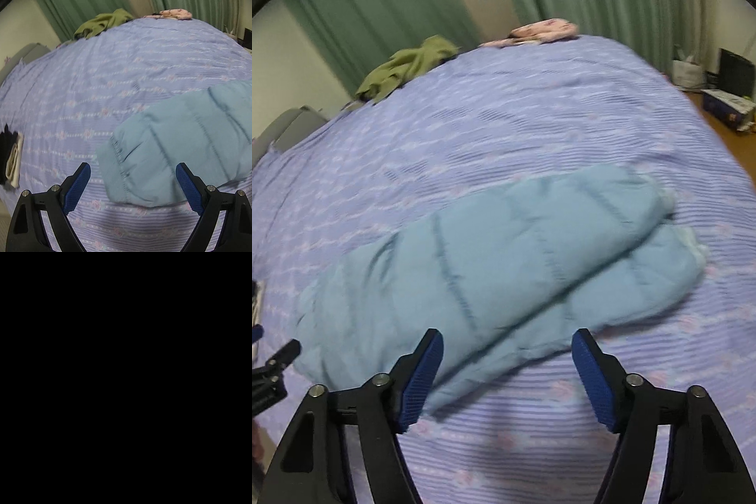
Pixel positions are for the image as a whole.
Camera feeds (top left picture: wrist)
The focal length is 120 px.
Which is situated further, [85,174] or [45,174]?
[45,174]

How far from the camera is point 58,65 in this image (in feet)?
1.96

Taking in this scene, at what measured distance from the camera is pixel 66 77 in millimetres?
430

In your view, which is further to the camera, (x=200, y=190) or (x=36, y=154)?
(x=36, y=154)

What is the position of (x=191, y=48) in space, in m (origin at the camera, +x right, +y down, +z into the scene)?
(0.235, -0.294, 0.325)

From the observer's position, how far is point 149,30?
0.50 m

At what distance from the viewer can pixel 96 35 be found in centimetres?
73.7

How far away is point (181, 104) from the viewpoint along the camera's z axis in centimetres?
17.1

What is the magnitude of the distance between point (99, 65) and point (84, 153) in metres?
0.31

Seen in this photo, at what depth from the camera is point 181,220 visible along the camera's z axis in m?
0.13

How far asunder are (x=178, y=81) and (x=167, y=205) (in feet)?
0.91

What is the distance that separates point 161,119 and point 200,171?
93mm

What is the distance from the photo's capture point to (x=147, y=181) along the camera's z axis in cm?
13.9

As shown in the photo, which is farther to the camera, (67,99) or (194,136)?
(67,99)

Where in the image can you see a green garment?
(103,22)

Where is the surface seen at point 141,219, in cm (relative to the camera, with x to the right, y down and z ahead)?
(2.4, 15.4, 15.1)

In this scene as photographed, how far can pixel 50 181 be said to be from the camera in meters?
0.24

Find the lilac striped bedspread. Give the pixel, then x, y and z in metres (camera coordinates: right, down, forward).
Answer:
(96,87), at (-0.089, -0.114, 0.330)

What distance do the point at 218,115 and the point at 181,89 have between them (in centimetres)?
12.3
